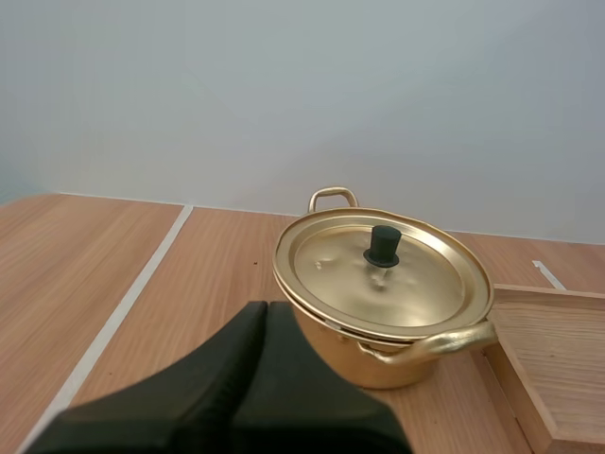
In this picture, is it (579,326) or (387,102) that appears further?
(387,102)

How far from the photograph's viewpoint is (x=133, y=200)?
49.6cm

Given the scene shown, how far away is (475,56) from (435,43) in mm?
47

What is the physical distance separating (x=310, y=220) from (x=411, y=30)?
23.4 centimetres

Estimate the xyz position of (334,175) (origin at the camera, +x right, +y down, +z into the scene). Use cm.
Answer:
(3.2, -6.3, 47.0)

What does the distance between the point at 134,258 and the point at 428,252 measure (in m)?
0.30

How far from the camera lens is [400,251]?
303mm

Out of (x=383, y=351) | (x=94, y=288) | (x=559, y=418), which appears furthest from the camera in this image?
(x=94, y=288)

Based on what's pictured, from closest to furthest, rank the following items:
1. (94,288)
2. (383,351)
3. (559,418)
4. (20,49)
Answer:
(383,351)
(559,418)
(94,288)
(20,49)

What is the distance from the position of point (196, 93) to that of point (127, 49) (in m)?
0.08

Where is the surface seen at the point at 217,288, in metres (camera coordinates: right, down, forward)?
(-0.088, 0.063, 0.357)

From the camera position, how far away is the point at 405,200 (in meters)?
0.49

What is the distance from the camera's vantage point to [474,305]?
25.5 centimetres

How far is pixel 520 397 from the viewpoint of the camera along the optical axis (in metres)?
0.26

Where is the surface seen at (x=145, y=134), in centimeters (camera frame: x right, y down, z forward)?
(-20.2, -11.1, 45.0)

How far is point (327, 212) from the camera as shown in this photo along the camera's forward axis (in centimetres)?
35.0

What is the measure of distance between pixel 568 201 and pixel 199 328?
1.581ft

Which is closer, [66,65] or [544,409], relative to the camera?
[544,409]

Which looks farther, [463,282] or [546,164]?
[546,164]

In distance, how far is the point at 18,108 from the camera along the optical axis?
43.7cm

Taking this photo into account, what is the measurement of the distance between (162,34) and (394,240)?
334 mm

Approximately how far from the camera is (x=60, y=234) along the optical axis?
41.3cm

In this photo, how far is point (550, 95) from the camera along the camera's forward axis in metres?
0.41
